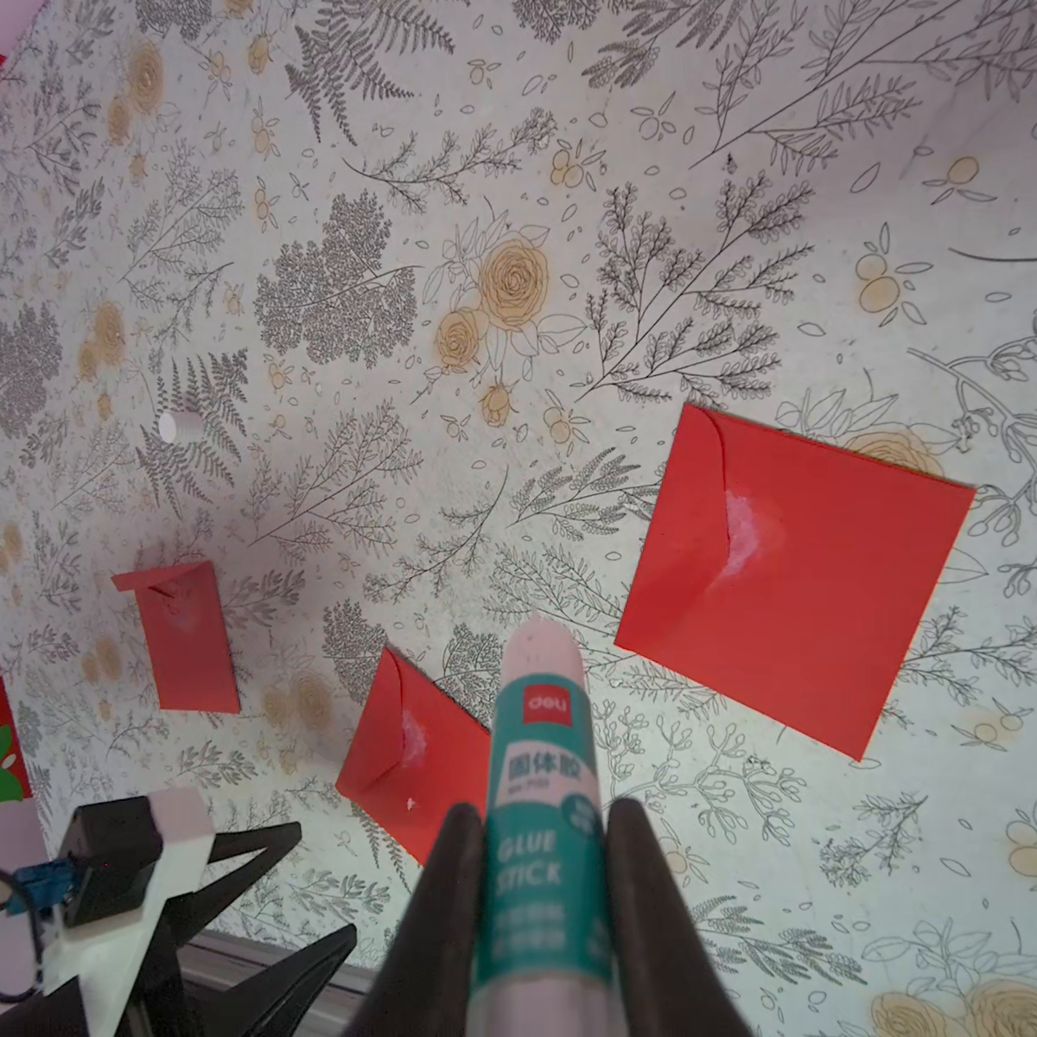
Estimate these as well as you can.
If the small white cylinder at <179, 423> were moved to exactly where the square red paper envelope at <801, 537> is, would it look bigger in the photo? Yes.
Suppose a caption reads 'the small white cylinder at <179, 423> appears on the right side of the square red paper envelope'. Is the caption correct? No.
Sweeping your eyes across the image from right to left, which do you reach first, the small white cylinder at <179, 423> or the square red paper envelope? The square red paper envelope.
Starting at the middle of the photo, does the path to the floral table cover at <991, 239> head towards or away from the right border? Towards.
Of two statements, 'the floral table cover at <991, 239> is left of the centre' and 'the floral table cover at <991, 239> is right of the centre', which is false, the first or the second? The first.
